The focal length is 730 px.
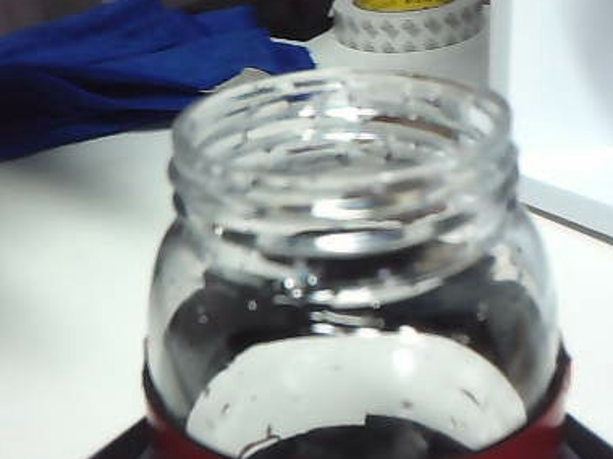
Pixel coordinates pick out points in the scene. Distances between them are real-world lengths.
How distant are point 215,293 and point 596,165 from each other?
239 millimetres

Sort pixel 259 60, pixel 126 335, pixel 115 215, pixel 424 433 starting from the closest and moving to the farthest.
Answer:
1. pixel 424 433
2. pixel 126 335
3. pixel 115 215
4. pixel 259 60

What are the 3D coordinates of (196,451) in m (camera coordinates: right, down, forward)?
(-0.012, 0.025, 0.084)

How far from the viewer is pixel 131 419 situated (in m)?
0.226

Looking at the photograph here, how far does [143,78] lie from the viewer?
42.7cm

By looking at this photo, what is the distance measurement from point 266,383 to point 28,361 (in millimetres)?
196

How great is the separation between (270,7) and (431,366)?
0.542 metres

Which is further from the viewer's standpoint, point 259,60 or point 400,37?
point 400,37

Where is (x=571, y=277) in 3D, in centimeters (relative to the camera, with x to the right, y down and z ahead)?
(9.5, 1.7, 25.9)

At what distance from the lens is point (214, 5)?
62.7cm

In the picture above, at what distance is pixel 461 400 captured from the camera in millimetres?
85

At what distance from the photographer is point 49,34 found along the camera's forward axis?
21.52 inches

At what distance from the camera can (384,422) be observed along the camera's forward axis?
0.269 ft

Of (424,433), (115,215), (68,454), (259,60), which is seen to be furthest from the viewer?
(259,60)

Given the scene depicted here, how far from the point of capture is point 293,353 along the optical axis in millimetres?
86

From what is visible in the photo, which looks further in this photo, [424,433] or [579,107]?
[579,107]

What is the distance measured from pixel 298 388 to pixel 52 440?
16.3 cm

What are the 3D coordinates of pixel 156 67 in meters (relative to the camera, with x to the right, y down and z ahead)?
(-0.088, -0.096, 0.439)

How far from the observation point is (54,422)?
0.750ft

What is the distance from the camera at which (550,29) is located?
26.9 centimetres

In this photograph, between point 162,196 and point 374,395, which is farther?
point 162,196

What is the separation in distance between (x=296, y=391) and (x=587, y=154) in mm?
246
